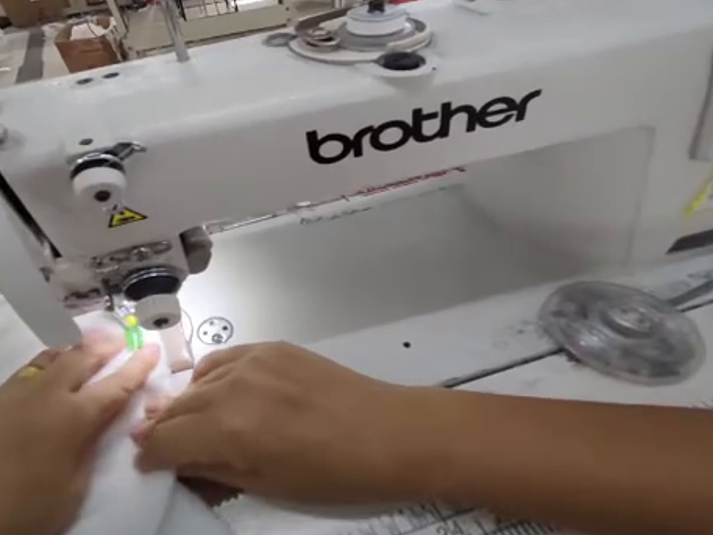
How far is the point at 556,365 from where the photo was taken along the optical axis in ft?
1.078

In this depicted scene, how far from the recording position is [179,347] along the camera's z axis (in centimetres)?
31.4

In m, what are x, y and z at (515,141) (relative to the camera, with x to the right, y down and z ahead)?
(0.062, -0.066, 0.205)

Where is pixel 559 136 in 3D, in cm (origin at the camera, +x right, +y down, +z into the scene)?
(8.0, -7.0, 21.1)

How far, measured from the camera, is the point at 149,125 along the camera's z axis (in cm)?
14.0

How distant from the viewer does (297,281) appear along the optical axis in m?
0.348

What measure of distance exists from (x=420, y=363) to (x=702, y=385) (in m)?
0.130

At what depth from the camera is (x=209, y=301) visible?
1.105 feet

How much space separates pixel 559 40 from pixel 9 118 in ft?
0.661

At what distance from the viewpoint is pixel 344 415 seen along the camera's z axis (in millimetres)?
233

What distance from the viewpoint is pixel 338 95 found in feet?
0.509

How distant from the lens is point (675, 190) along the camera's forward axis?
0.295m

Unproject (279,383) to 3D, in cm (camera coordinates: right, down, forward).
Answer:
(-3.5, 6.3, 23.2)

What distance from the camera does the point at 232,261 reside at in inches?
13.99
